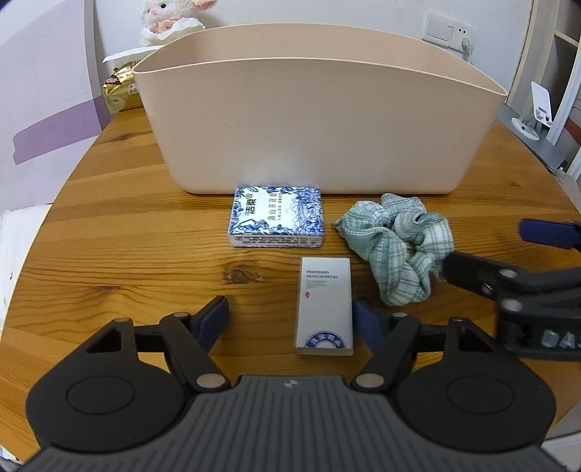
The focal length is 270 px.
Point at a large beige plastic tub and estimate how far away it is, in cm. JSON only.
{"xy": [320, 120], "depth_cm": 15.8}
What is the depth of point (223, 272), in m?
0.18
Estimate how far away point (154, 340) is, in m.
0.09
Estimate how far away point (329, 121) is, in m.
0.16
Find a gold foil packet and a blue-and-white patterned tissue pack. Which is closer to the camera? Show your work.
Gold foil packet: at (122, 91), depth ≈ 33.9 cm
Blue-and-white patterned tissue pack: at (277, 217), depth ≈ 18.1 cm
Compare the depths: 18.1 < 33.9
Closer: blue-and-white patterned tissue pack
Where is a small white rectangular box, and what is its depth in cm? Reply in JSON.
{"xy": [325, 305], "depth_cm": 15.0}
